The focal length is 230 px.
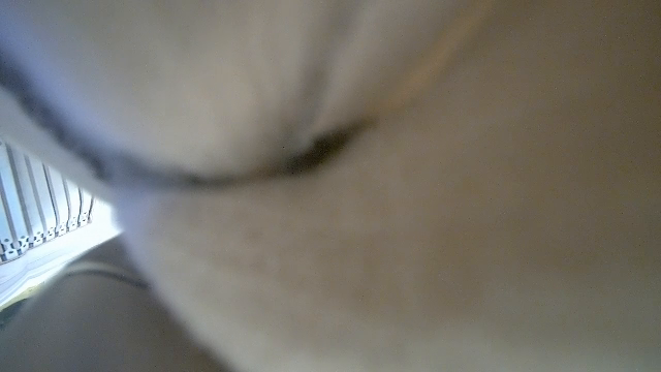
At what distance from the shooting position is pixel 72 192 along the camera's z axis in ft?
1.08

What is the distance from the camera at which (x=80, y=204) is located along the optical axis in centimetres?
34.3

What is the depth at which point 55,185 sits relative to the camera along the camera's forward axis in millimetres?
312

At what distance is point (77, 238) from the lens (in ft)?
1.25

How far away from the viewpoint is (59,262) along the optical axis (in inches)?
15.34
